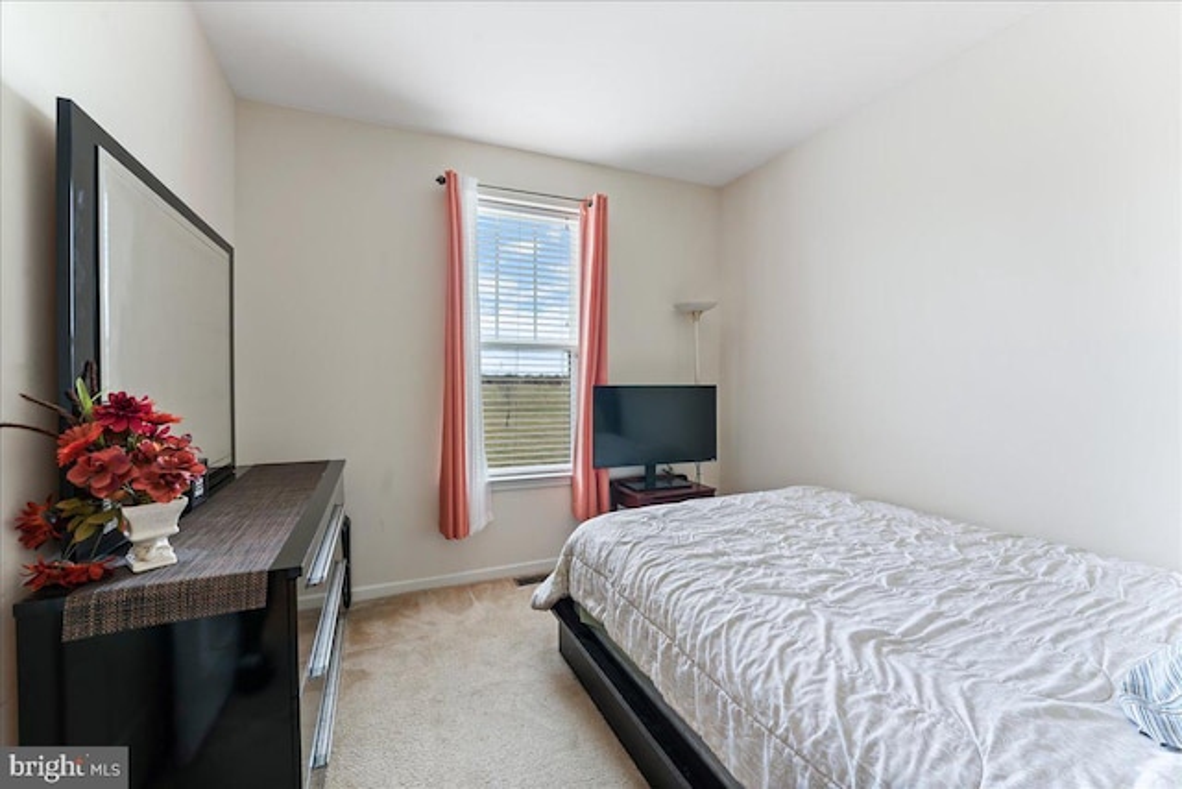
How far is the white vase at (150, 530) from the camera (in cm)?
101.7
